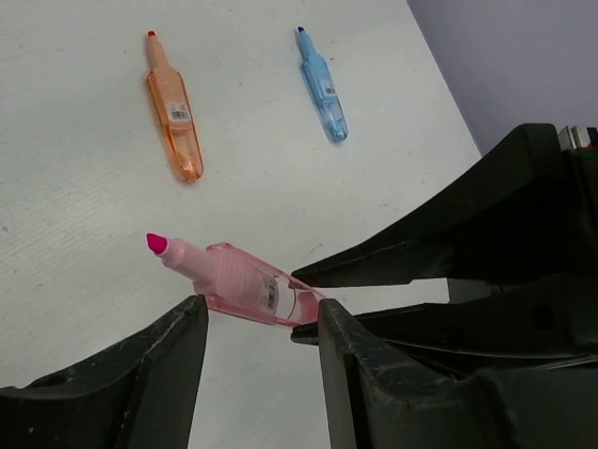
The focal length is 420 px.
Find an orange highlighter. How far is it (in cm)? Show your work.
Position in the image: (164, 82)
Edge pixels: (150, 31), (193, 180)
Apparent size = √((193 − 150)² + (180 − 31)²) = 155 px
True size ≈ 11.8 cm
Depth = focal length × true size / apparent size = 420 × 11.8 / 155 = 32.0 cm
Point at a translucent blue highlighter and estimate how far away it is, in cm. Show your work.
Position in the image: (313, 66)
Edge pixels: (299, 27), (341, 140)
Apparent size = √((341 − 299)² + (140 − 27)²) = 121 px
True size ≈ 11.8 cm
Depth = focal length × true size / apparent size = 420 × 11.8 / 121 = 41.0 cm
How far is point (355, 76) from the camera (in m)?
0.453
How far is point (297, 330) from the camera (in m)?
0.195
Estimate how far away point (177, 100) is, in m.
0.309
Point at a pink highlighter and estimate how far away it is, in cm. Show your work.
Position in the image: (240, 287)
Edge pixels: (216, 309), (243, 252)
Apparent size = √((243 − 216)² + (309 − 252)²) = 63 px
True size ≈ 2.7 cm
Depth = focal length × true size / apparent size = 420 × 2.7 / 63 = 18.0 cm
